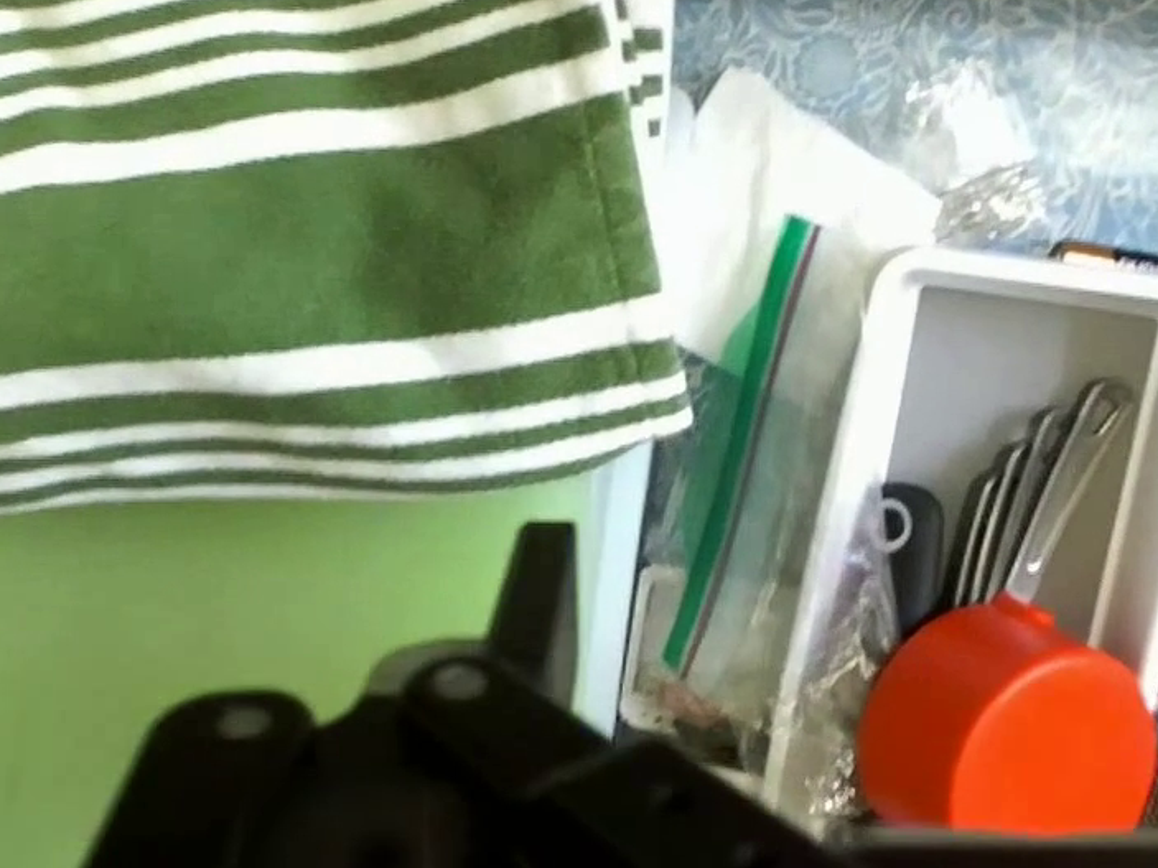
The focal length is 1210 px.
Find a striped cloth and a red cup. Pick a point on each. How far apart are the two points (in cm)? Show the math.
Striped cloth: pixel (157, 196), depth ≈ 35.0 cm
Red cup: pixel (1007, 732), depth ≈ 37.0 cm
Difference in the image plane ≈ 29.8 cm
Depth difference = 37.0 - 35.0 = 2.0 cm
Distance = √(difference in the image plane² + depth difference²) = √(29.8² + 2.0²) = 29.9 cm
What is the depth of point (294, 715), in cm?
11.0
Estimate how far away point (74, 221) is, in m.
0.353
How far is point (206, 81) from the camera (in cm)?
34.9
